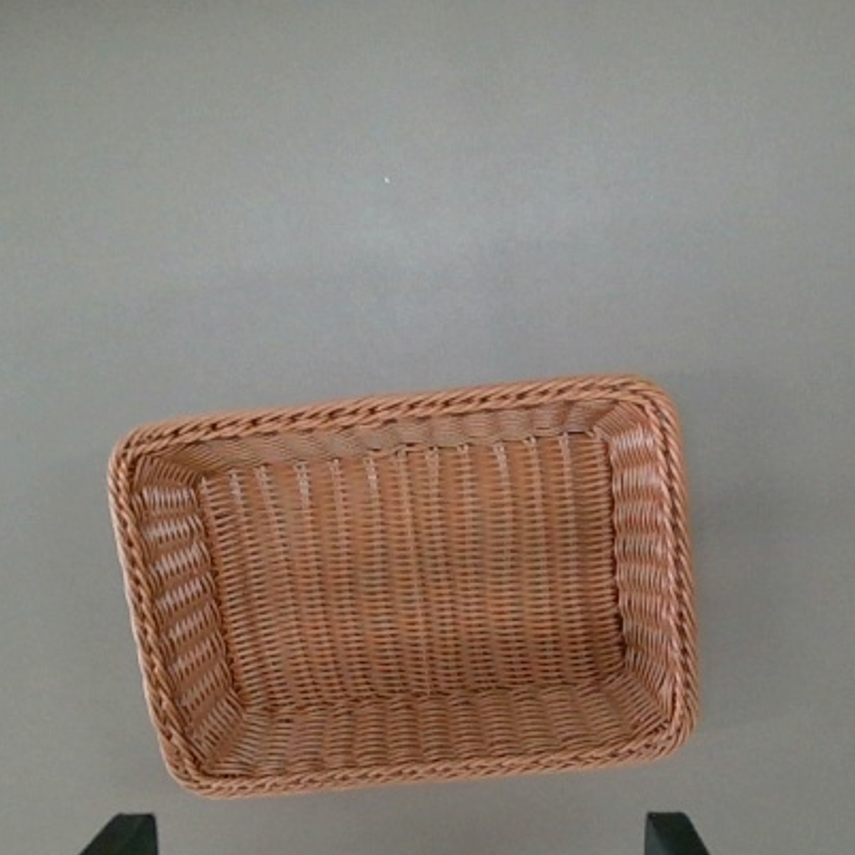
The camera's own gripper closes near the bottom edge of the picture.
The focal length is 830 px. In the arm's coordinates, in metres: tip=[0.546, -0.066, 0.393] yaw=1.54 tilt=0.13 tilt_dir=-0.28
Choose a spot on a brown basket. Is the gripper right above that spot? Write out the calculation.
Brown basket: at (422, 585)
Where the gripper would land: (457, 490)
Offset right in the picture ≈ -0.025 m
Offset up in the picture ≈ -0.065 m
Picture right, in the arm's axes = (cos(yaw), sin(yaw)) = (cos(1.54), sin(1.54)) = (0.031, 1.000)
Picture up, in the arm's axes = (-sin(yaw), cos(yaw)) = (-1.000, 0.031)
Move = offset right * picture right + offset up * picture up = -0.025 * (0.031, 1.000) + (-0.065) * (-1.000, 0.031) = (0.064, -0.027) m
Target = tip + move = (0.546, -0.066) + (0.064, -0.027) = (0.610, -0.093) m
Distance to move = sqrt(0.064^2 + (-0.027)^2) = 0.069 m
Lined up (within 0.02 m)? 0.069 >= 0.02, so no
